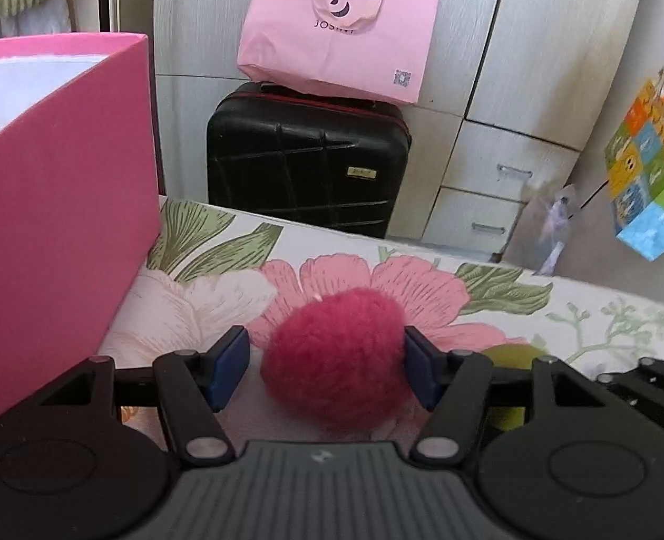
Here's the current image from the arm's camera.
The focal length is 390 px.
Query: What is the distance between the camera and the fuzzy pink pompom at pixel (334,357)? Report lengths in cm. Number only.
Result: 13.3
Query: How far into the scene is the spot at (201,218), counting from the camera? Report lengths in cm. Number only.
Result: 21.8
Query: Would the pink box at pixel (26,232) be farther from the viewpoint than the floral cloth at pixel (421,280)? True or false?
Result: False.
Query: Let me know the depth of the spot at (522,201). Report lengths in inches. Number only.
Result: 36.8
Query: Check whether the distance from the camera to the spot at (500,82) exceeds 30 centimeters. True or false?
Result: True.
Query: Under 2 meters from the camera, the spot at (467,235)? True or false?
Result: True.
